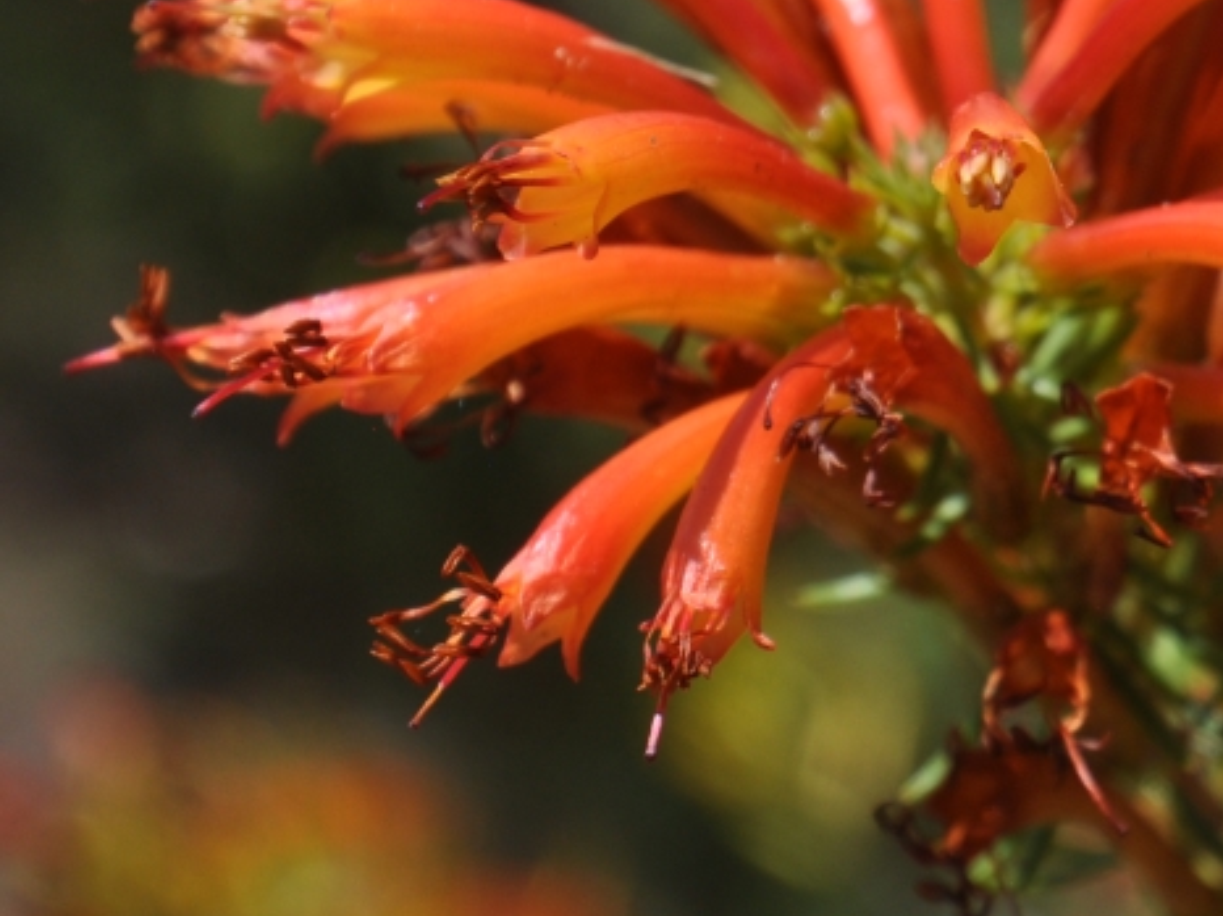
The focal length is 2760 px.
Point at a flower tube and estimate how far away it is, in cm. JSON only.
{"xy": [481, 324], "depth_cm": 9.0}
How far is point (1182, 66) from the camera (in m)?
0.099
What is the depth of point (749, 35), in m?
0.103
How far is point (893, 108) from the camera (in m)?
0.104
